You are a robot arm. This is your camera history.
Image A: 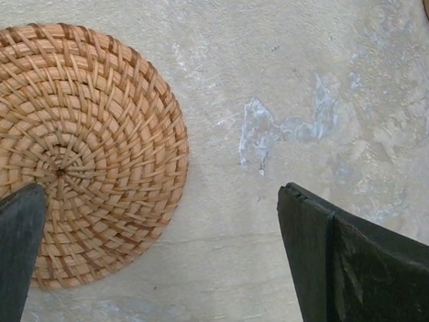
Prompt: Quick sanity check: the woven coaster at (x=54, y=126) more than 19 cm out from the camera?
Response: no

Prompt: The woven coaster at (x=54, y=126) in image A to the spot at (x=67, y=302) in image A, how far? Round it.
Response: about 8 cm

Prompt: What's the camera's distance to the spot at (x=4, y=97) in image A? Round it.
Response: about 13 cm

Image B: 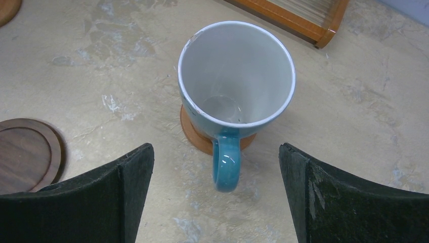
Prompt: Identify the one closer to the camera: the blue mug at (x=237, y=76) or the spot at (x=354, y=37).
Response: the blue mug at (x=237, y=76)

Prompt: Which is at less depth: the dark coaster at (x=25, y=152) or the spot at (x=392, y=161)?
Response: the dark coaster at (x=25, y=152)

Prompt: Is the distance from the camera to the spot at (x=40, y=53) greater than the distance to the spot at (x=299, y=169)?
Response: yes

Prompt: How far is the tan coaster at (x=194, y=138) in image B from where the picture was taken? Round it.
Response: about 24 cm

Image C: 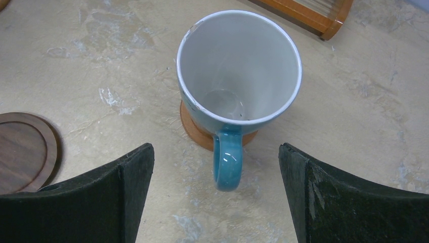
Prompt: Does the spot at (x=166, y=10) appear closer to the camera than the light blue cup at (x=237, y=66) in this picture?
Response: no

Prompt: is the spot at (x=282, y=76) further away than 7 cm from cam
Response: yes

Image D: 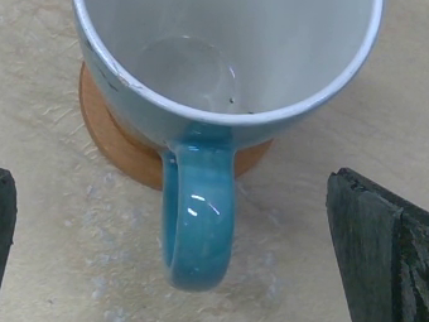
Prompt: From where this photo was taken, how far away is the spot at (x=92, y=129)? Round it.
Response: about 23 cm

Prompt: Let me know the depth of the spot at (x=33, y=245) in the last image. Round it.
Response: about 22 cm

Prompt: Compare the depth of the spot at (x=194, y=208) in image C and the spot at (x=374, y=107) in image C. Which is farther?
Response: the spot at (x=374, y=107) in image C

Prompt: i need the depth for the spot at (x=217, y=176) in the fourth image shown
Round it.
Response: about 15 cm

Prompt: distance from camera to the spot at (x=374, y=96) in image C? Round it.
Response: about 28 cm

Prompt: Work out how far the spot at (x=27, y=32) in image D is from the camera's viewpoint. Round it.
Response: about 24 cm

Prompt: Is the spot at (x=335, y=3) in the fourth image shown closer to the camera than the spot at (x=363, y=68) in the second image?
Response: yes

